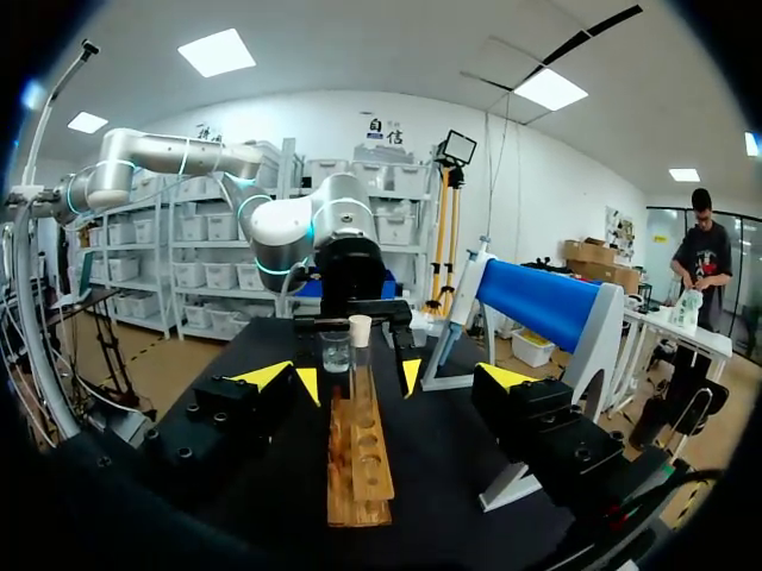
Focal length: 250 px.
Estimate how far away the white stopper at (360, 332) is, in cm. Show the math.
Actual span ≈ 2.9 cm
Edge pixels: (360, 315), (360, 346)
Apparent span = 346 - 315 = 31 px
Depth = focal length · actual span / apparent span = 250 · 2.9 / 31 = 23.4 cm
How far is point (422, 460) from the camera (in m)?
0.278
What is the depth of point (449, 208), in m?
2.425
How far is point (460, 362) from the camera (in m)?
0.574
